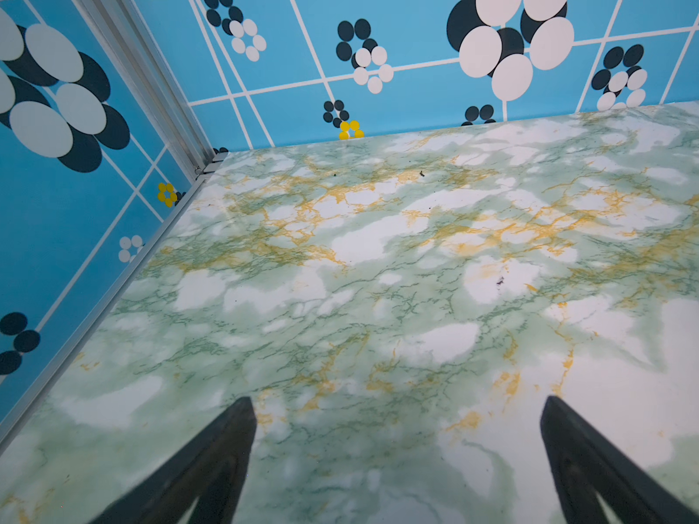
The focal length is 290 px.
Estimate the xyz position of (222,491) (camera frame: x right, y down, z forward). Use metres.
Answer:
(-0.033, 0.058, 0.091)

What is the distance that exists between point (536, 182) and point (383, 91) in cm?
24.3

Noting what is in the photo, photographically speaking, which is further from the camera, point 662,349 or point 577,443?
point 662,349

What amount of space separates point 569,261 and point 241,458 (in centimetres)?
23.4

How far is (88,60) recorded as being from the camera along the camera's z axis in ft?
1.184

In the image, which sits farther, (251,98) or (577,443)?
(251,98)

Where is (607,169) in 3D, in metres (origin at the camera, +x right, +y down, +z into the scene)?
(0.265, -0.089, 0.258)

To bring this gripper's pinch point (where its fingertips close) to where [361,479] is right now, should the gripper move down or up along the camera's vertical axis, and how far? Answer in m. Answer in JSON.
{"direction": "down", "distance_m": 0.059}

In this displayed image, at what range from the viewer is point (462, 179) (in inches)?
11.74

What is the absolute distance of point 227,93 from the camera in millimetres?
434

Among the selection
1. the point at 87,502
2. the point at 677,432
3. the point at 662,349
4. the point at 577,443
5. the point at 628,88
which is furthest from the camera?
the point at 628,88

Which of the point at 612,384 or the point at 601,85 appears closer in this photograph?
the point at 612,384

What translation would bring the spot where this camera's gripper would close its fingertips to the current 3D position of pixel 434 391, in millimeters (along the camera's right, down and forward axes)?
(37, 27, 78)

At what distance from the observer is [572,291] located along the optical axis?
0.189m

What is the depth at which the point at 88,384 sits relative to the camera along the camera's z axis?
0.240 metres

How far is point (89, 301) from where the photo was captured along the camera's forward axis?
357 mm

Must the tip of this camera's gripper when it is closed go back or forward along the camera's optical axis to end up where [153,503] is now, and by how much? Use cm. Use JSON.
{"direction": "back", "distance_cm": 2.8}

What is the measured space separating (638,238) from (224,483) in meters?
0.296

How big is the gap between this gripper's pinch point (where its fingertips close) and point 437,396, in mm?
90

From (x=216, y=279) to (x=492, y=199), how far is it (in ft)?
0.866

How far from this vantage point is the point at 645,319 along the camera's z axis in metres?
0.164

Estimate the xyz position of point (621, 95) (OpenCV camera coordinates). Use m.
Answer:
(0.389, -0.223, 0.350)

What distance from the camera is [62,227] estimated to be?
0.340 m

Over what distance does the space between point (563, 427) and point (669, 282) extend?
193 mm

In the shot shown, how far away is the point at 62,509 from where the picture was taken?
191 mm

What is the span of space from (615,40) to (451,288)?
1.323 ft

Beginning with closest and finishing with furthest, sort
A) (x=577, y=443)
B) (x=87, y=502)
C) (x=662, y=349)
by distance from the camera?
(x=577, y=443)
(x=662, y=349)
(x=87, y=502)
